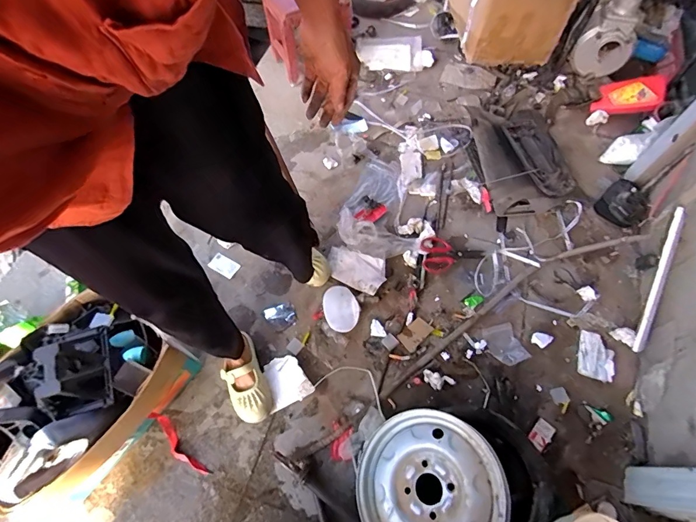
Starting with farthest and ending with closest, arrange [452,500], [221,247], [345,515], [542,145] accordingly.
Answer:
1. [542,145]
2. [221,247]
3. [345,515]
4. [452,500]

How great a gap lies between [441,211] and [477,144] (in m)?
0.285

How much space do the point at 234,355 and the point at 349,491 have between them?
0.434 metres

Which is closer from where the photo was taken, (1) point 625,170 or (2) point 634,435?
(2) point 634,435

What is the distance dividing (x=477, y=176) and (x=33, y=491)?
137.8 centimetres

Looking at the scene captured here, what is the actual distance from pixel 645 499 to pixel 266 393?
914 mm

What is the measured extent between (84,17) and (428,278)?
1.101m

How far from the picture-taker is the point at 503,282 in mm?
1191

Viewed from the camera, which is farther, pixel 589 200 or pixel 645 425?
pixel 589 200

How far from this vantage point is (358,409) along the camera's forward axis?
1.038 metres

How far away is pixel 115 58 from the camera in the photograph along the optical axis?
0.659 feet

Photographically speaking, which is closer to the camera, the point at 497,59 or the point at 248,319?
the point at 248,319

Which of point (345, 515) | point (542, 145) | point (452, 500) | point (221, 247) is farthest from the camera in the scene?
point (542, 145)

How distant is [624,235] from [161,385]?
1374mm

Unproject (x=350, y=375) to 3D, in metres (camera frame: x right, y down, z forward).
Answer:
(0.007, 0.315, 1.087)

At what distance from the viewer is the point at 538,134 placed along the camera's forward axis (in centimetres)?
135.6

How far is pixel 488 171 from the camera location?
1.311 metres

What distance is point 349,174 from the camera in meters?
1.392

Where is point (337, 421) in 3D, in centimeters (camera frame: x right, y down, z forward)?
(-2.8, 41.6, 102.7)

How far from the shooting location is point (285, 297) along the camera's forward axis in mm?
1191

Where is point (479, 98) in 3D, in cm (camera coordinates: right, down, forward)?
(50.4, -62.5, 152.0)

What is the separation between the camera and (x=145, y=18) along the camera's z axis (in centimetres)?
19.6

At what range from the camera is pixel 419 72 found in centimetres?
158.5
